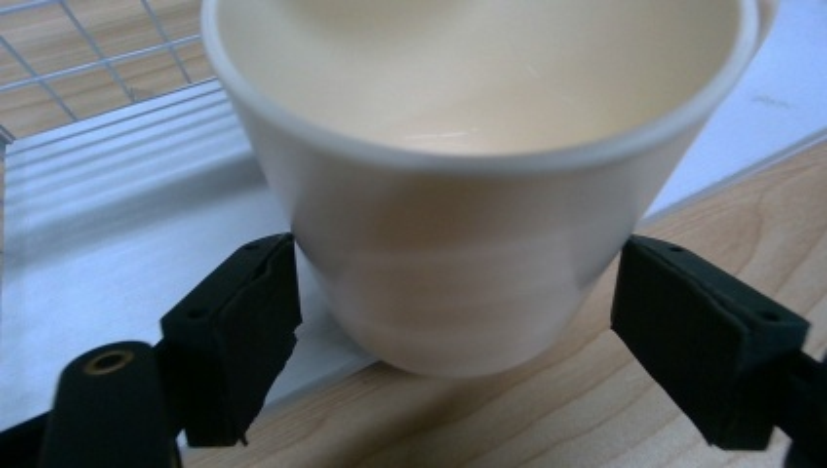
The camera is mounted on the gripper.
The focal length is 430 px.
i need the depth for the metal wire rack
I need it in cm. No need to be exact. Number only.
23
